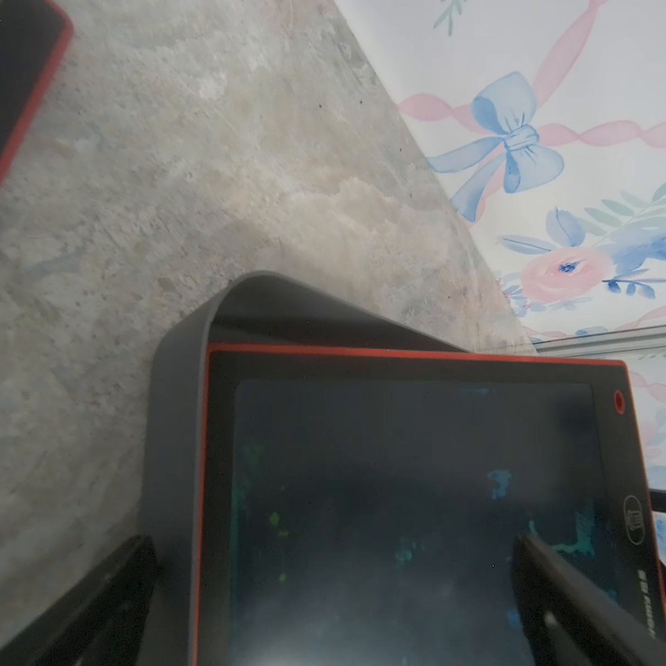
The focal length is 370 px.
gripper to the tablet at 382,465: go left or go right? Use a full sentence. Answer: With the gripper as reference, the tablet at 382,465 sits to the right.
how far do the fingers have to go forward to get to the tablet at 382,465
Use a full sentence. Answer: Moving straight along its axis, the tool tip reaches the level of the tablet at 382,465 after 52 mm.
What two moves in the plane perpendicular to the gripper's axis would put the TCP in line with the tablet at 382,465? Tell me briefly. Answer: The gripper should go 19 mm right and 24 mm down.
